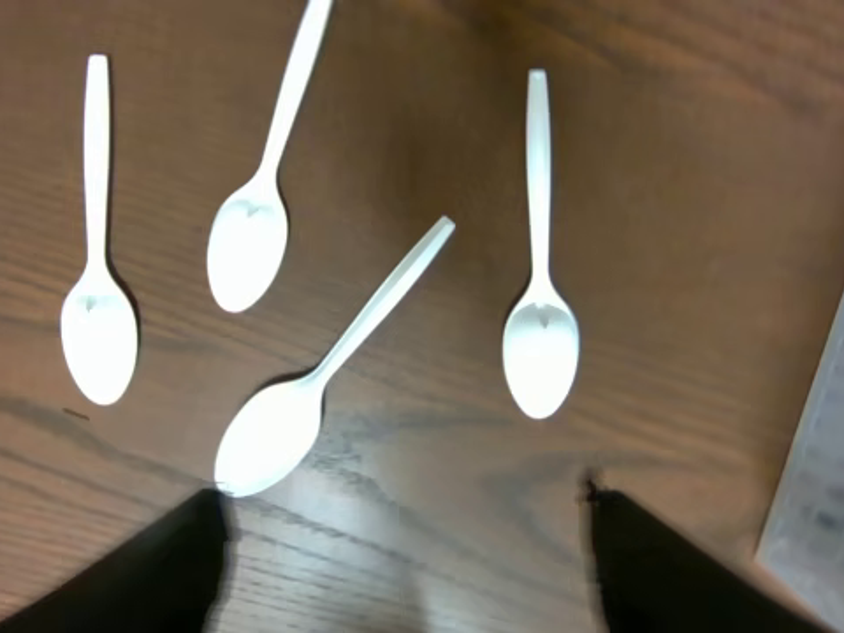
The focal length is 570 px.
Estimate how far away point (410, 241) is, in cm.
28.2
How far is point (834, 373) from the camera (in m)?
0.28
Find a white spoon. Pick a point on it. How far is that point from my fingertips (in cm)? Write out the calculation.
Where the fingertips would meet: at (396, 519), depth ≈ 9.5 cm
White spoon: at (95, 322), depth ≈ 27.8 cm
Ahead = object depth − fingertip depth = 27.8 − 9.5 = 18.3 cm
Right of the fingertips ≈ -14.9 cm
Down from the fingertips ≈ -3.1 cm
Straight-line distance = √(ahead² + right² + down²) = √(18.3² + (-14.9)² + (-3.1)²) = 23.8 cm
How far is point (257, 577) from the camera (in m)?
0.29
